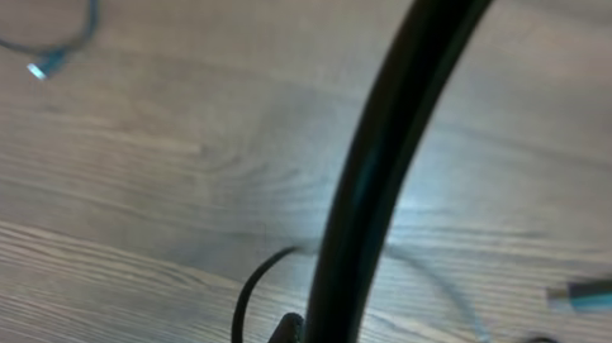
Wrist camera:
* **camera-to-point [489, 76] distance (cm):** 45
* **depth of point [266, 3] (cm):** 45
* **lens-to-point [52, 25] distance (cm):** 43
